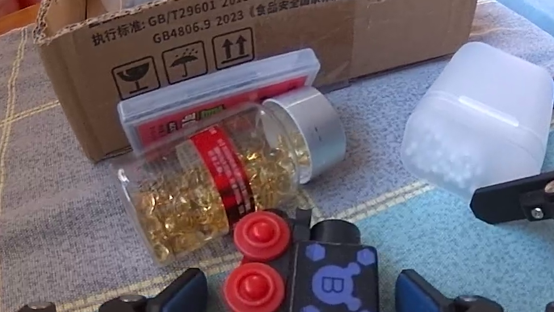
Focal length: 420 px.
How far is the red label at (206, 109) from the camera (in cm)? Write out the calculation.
Actual size: about 6.7 cm
Edge pixels: (138, 136), (286, 79)
Apparent size = sqrt((286 - 138)^2 + (136 - 79)^2) = 159 px
Depth = focal length * actual size / apparent size = 420 * 6.7 / 159 = 17.7 cm
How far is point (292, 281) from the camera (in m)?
0.132
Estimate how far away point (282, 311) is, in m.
0.128
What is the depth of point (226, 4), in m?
0.173
